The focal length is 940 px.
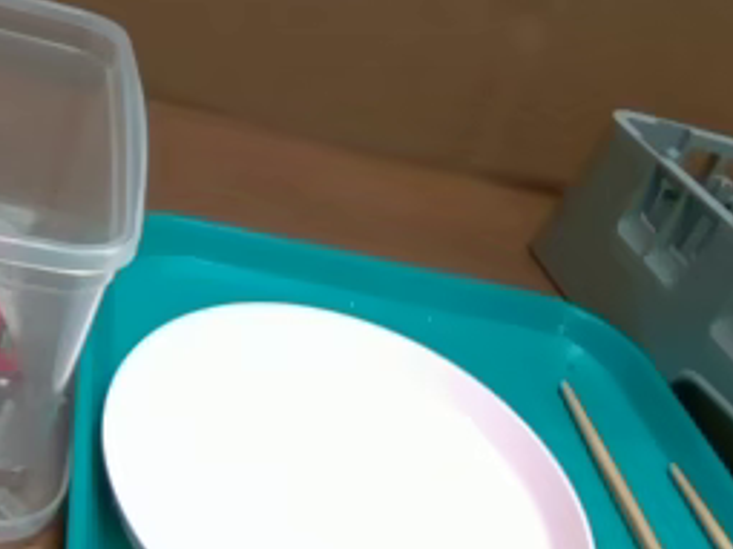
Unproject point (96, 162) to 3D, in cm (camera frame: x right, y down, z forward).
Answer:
(-10.1, -4.2, 34.1)

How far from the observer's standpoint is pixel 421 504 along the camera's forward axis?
36.6cm

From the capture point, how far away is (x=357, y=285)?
48.4cm

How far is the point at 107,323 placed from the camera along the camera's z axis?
15.27 inches

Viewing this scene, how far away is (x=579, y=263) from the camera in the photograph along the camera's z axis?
1.911ft

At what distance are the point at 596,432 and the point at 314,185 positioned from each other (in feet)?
0.762

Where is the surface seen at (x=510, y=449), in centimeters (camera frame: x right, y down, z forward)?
(5.9, 7.2, 39.6)

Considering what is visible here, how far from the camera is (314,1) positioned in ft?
1.945

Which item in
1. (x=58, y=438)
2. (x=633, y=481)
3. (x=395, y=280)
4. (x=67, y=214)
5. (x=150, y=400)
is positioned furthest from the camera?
(x=395, y=280)

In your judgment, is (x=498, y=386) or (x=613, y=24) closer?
(x=498, y=386)

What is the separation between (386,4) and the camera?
607 mm

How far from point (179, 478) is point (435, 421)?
0.408 feet

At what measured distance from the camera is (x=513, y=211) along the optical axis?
67.0 cm

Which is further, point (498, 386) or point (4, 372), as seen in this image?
point (498, 386)

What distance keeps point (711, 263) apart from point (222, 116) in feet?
1.041

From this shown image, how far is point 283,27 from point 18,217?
250mm

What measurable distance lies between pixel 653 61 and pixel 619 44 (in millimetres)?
33

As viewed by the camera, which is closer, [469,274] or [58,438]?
[58,438]

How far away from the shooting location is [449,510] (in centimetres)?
37.0

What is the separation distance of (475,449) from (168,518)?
0.143 m

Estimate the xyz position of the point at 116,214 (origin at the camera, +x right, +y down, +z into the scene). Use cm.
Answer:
(-7.6, -1.8, 27.7)

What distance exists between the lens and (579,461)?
0.437m

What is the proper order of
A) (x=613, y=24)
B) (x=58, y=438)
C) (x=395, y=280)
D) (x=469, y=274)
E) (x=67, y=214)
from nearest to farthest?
1. (x=58, y=438)
2. (x=67, y=214)
3. (x=395, y=280)
4. (x=469, y=274)
5. (x=613, y=24)
